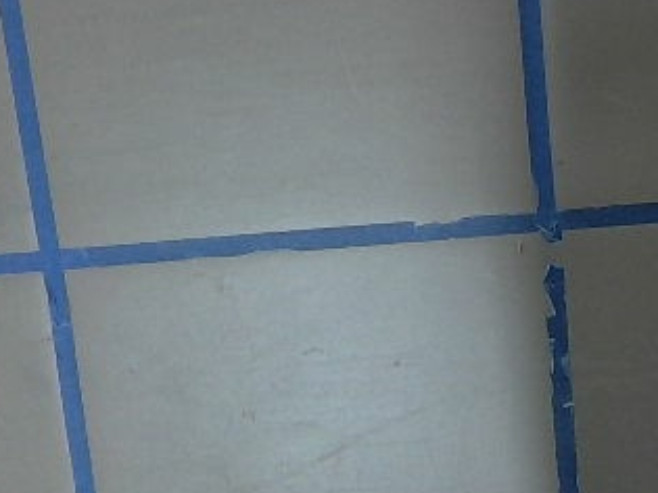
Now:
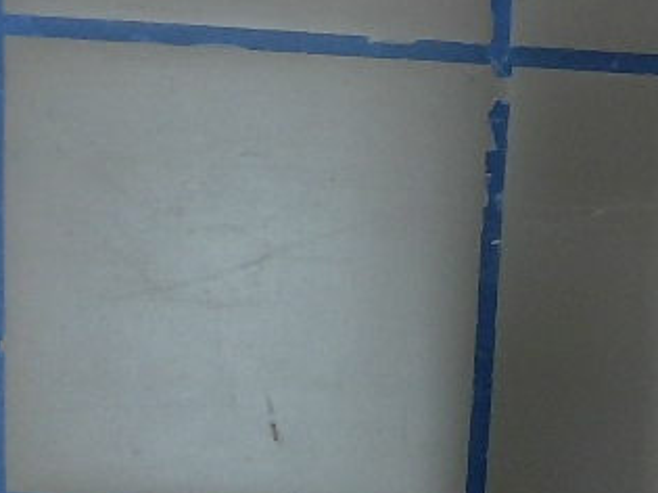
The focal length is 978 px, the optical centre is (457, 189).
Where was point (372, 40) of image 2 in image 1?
[418, 225]
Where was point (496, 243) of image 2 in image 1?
[568, 405]
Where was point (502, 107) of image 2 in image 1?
[556, 271]
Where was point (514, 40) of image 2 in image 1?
[560, 205]
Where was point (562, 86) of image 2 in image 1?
[615, 244]
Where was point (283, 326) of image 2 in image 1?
out of view
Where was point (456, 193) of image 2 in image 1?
[522, 362]
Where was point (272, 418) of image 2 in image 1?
out of view
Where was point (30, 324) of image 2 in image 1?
out of view
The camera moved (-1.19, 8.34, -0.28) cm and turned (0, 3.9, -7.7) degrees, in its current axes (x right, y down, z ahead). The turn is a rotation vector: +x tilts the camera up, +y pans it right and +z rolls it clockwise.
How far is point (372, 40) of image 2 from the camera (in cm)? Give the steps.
In image 1: (418, 225)
Lens distortion: small
Without the rotation = (418, 225) rotated by (0, -3.9, 7.7) degrees = (347, 215)
Parallax in y = 215 − 40 = 175 px
Pixels from centre = 215 − 189 = 26 px
Depth = (focal length × move down − pixels from centre × move ahead) / parallax = (978 × 8.34 − 26 × (-0.28)) / 175 = (8156.52 − (-7.28)) / 175 = 8163.8 / 175 = 46.7 cm
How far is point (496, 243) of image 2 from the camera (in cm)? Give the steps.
In image 1: (568, 405)
Lens distortion: small
Without the rotation = (568, 405) rotated by (0, -3.9, 7.7) degrees = (471, 412)
Parallax in y = 412 − 243 = 169 px
Pixels from centre = 412 − 189 = 223 px
Depth = (focal length × move down − pixels from centre × move ahead) / parallax = (978 × 8.34 − 223 × (-0.28)) / 169 = (8156.52 − (-62.44)) / 169 = 8218.96 / 169 = 48.6 cm
